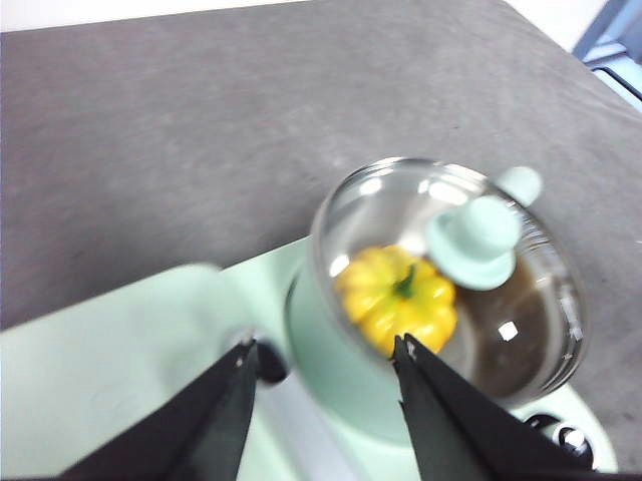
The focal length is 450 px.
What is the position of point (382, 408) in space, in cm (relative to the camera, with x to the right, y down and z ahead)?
(2.9, 8.9, 24.2)

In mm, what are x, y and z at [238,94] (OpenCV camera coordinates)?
(-100, -163, 508)

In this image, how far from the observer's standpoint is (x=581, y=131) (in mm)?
647

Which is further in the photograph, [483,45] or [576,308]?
[483,45]

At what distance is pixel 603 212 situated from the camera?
0.55 meters

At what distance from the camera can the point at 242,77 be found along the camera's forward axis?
52.5 centimetres

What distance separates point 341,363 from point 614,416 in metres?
0.30

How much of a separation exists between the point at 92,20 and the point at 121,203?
0.27 meters

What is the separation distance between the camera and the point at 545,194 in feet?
1.79

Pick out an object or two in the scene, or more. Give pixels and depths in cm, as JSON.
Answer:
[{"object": "pumpkin", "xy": [396, 295], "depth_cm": 26.8}]

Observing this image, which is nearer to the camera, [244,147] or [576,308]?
[576,308]

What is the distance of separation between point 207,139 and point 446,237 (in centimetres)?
30.7

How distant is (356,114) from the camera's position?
541 millimetres

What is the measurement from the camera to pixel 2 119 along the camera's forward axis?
410 mm

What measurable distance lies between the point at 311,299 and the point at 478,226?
0.299ft

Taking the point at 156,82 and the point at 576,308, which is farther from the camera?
the point at 156,82

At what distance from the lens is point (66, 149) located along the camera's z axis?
0.41 m

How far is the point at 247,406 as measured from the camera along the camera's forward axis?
10.9 centimetres
